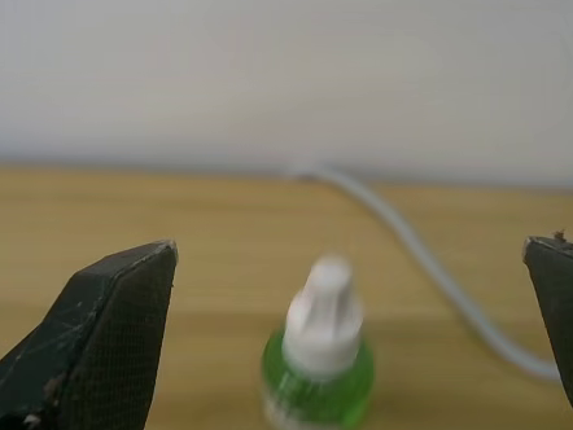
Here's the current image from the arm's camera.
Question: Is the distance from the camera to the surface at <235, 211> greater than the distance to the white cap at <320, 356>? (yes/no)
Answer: Yes.

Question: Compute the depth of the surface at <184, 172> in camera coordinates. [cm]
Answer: It's roughly 32.7 cm from the lens.

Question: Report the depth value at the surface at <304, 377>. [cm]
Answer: Maybe 17.7 cm.

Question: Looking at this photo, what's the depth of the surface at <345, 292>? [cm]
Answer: Estimated at 16.3 cm.

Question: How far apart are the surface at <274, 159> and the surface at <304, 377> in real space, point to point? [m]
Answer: Just about 0.168 m.

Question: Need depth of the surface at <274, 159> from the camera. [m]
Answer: Approximately 0.319 m.

